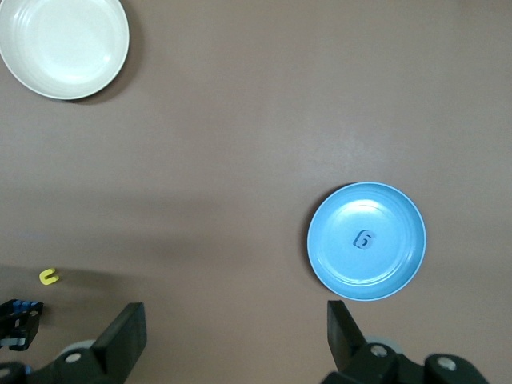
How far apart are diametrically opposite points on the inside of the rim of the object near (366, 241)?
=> 19 centimeters
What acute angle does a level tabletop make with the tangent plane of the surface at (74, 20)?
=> 2 deg
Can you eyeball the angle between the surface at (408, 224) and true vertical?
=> 66 deg
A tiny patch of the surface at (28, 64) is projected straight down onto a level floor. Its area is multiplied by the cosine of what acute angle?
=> 24 deg
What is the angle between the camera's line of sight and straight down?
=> 3 deg
